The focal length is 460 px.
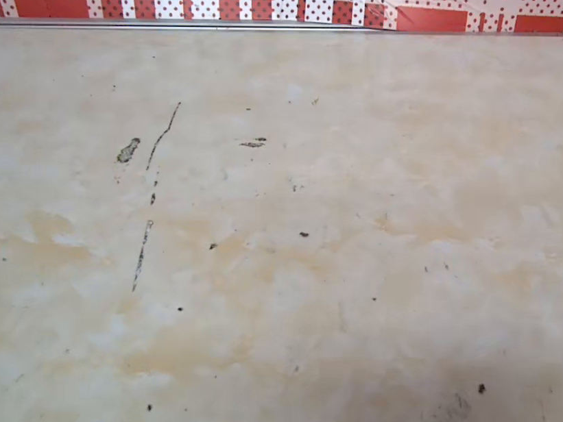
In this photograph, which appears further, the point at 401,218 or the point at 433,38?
the point at 433,38

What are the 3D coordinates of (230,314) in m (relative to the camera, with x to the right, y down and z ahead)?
(-0.021, 0.044, 0.224)

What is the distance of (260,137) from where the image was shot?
1.006 ft

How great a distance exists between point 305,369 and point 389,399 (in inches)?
1.47

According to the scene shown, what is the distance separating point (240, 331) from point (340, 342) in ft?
0.149

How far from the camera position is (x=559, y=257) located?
0.219 metres

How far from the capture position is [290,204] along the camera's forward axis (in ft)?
0.870

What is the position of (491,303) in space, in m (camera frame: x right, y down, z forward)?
(0.101, 0.042, 0.208)

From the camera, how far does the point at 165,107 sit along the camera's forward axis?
0.337 meters

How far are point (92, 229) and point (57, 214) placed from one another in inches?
0.97

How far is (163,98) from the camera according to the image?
1.127ft

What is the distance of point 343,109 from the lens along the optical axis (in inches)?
12.55

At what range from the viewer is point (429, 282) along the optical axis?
220 millimetres

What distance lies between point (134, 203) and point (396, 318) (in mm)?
157

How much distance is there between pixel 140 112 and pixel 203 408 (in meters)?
0.203

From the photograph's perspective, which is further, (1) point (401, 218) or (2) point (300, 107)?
(2) point (300, 107)

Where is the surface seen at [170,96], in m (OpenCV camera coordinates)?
(-0.074, -0.076, 0.344)

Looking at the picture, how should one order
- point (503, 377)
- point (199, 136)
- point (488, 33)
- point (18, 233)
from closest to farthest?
point (503, 377), point (18, 233), point (199, 136), point (488, 33)

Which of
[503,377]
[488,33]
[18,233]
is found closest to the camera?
[503,377]

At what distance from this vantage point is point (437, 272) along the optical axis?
0.223 meters

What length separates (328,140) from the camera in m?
0.298

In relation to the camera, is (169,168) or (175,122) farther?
(175,122)

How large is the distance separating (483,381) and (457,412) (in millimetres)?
18
